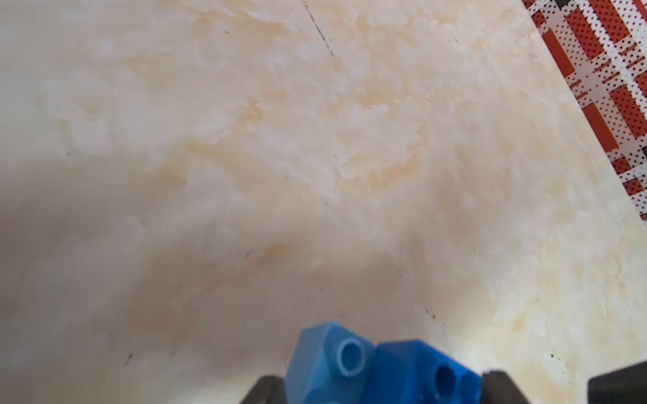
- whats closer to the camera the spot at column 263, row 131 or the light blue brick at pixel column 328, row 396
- The light blue brick at pixel column 328, row 396
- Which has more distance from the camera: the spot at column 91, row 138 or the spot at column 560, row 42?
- The spot at column 560, row 42
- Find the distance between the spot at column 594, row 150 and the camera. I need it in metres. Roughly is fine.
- 0.42 metres
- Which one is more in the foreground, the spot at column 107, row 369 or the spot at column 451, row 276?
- The spot at column 107, row 369
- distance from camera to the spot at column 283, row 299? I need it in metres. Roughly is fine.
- 0.20 metres
